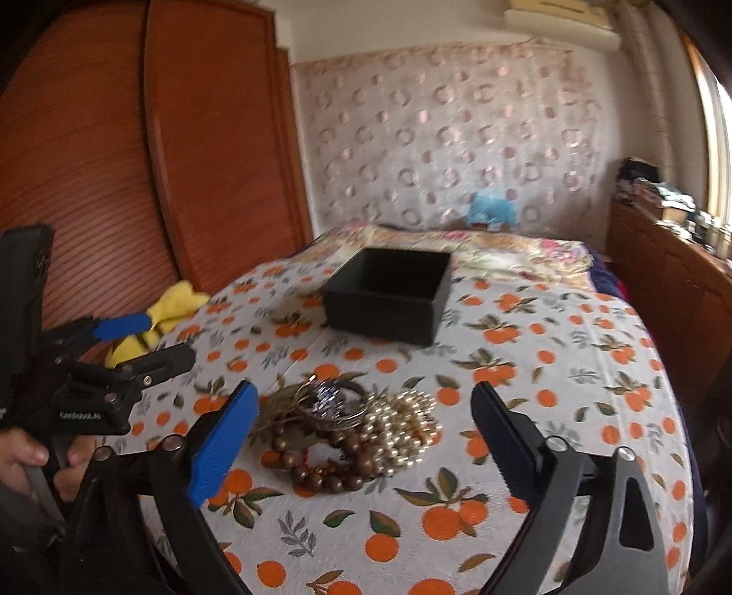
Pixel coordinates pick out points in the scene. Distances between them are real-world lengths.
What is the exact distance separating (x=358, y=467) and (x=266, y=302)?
313mm

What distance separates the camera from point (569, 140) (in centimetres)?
130.6

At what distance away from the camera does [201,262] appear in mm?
913

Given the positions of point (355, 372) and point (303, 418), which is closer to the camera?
point (303, 418)

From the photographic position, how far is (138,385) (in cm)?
10.9

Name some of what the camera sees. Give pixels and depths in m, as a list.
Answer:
- black box (389, 298): 0.278 m
- orange-print bedspread (572, 366): 0.229 m

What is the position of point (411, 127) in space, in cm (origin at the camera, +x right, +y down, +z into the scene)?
(34.4, -133.6, 175.5)

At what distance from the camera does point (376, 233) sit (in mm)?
1498

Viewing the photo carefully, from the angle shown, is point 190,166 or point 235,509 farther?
point 190,166

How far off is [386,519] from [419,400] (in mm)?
105

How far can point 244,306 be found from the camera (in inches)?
16.43

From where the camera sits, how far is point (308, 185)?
7.536 ft

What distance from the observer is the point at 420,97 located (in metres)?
1.59

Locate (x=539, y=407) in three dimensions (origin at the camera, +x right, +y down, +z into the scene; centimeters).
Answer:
(15.3, 8.6, 20.2)

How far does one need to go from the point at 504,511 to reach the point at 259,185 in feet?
4.41

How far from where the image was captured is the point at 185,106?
660 mm

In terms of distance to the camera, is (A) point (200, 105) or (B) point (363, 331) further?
(A) point (200, 105)

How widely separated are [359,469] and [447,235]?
137.9 centimetres
